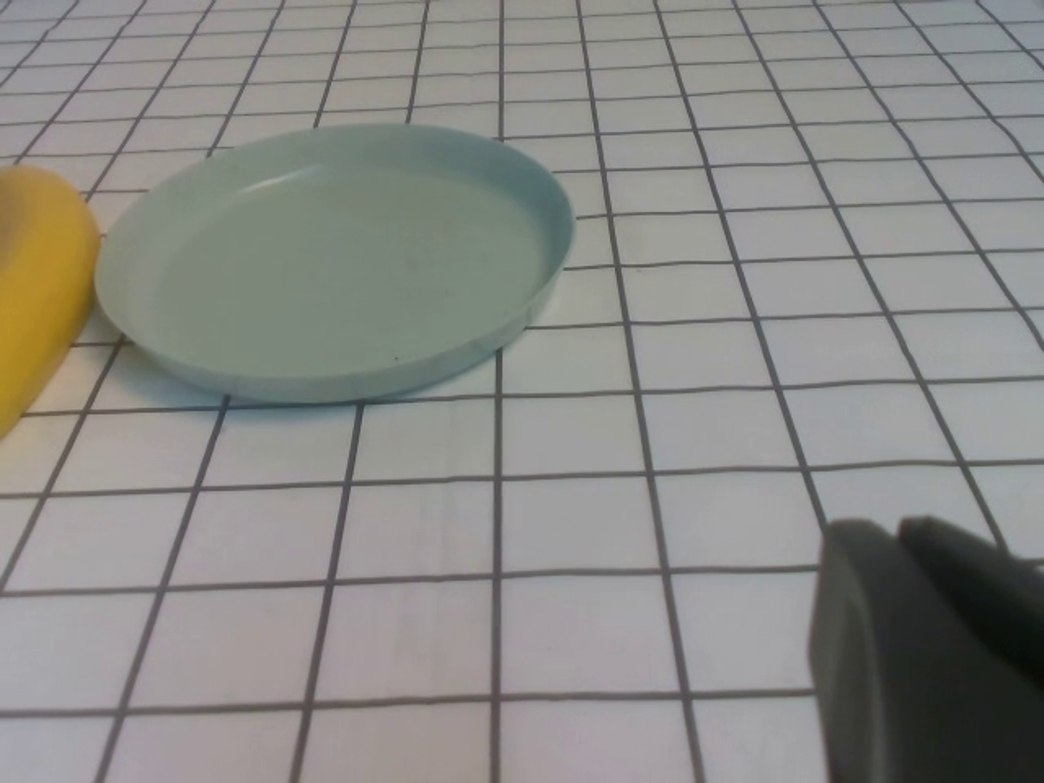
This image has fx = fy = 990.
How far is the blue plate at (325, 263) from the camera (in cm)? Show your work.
True span ≈ 19.1 cm
Edges: (94, 276), (567, 252)
Apparent span = √((567 - 94)² + (276 - 252)²) = 474 px
Distance from the camera = focal length · true span / apparent span = 990 · 19.1 / 474 = 39.9 cm
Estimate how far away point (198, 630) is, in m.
0.288
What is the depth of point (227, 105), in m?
0.571
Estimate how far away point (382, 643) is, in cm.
28.1
